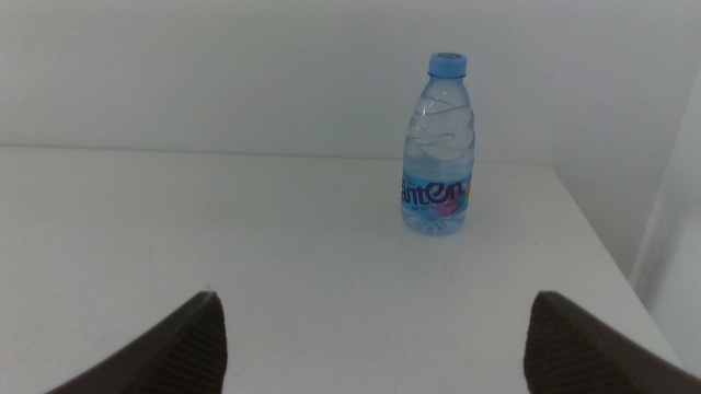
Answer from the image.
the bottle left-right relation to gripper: Right.
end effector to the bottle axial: 32 cm.
